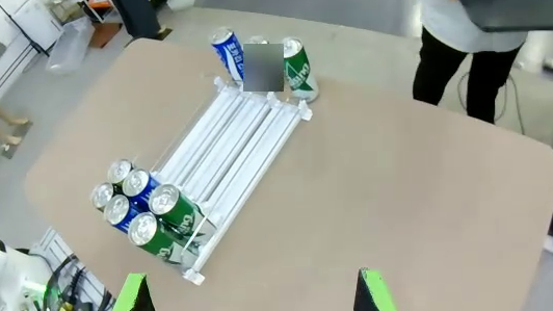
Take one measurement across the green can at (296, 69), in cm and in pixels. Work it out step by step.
Actual size ≈ 4.7 cm
Edge pixels: (285, 74), (309, 65)
Size in pixels = √((309 − 285)² + (74 − 65)²) = 26 px
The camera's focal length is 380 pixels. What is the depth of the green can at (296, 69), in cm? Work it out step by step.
Depth = focal length × actual size ÷ size in pixels = 380 × 4.7 ÷ 26 = 68.7 cm
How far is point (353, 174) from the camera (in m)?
0.619
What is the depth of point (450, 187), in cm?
54.5
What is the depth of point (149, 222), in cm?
53.6
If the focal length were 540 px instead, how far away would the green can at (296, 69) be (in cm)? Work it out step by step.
Depth = focal length × actual size ÷ size in pixels = 540 × 4.7 ÷ 26 = 97.6 cm
